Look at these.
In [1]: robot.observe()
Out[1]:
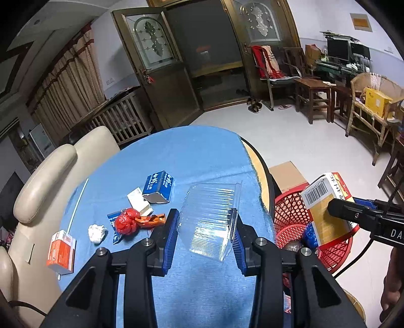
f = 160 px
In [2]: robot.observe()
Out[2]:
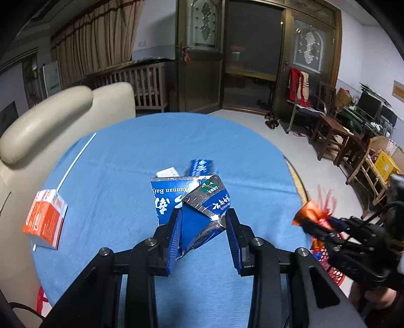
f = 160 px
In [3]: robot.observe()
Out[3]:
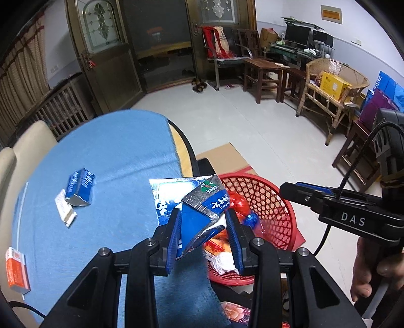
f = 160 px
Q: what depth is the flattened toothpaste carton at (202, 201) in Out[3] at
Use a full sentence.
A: Measured from the camera, the flattened toothpaste carton at (202, 201) in Out[3] is 4.5 inches away.
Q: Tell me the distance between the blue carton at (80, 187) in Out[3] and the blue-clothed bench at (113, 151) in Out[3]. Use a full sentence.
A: The Euclidean distance from the blue carton at (80, 187) in Out[3] to the blue-clothed bench at (113, 151) in Out[3] measures 6.0 inches.
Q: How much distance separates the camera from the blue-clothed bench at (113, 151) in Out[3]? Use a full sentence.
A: Judging by eye, the blue-clothed bench at (113, 151) in Out[3] is 15.1 inches from the camera.
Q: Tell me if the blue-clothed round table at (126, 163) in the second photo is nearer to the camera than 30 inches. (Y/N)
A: Y
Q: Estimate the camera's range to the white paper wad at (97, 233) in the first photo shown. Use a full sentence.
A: Seen from the camera, the white paper wad at (97, 233) in the first photo shown lies at a depth of 13.3 inches.
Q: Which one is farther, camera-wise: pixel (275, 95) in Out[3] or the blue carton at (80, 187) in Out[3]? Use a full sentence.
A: Between pixel (275, 95) in Out[3] and the blue carton at (80, 187) in Out[3], the one lying at greater depth is pixel (275, 95) in Out[3].
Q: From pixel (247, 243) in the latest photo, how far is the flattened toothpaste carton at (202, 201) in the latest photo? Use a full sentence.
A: The Euclidean distance from pixel (247, 243) in the latest photo to the flattened toothpaste carton at (202, 201) in the latest photo measures 1.9 inches.
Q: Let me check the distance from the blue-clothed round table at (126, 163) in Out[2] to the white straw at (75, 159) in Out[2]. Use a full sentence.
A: Taking depth into account, the blue-clothed round table at (126, 163) in Out[2] and the white straw at (75, 159) in Out[2] are 9.7 inches apart.
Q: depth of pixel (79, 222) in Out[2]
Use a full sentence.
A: Pixel (79, 222) in Out[2] has a depth from the camera of 10.5 inches.
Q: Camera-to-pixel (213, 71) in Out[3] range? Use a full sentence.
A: Judging by eye, pixel (213, 71) in Out[3] is 80.6 inches from the camera.
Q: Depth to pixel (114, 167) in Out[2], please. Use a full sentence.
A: Seen from the camera, pixel (114, 167) in Out[2] lies at a depth of 16.2 inches.
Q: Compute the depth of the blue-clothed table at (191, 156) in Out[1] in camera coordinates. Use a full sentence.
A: Relative to the camera, the blue-clothed table at (191, 156) in Out[1] sits at a depth of 20.3 inches.
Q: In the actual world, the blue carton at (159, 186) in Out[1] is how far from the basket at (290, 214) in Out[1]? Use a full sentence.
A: The distance of the blue carton at (159, 186) in Out[1] from the basket at (290, 214) in Out[1] is about 14.8 inches.
